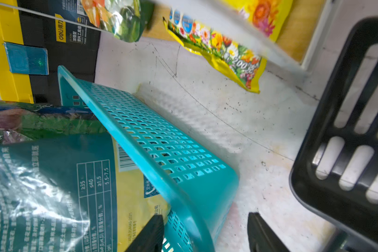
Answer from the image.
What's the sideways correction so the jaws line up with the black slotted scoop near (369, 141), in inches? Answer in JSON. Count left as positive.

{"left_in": -4.4}

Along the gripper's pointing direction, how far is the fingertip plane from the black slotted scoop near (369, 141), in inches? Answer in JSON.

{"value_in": 1.2}

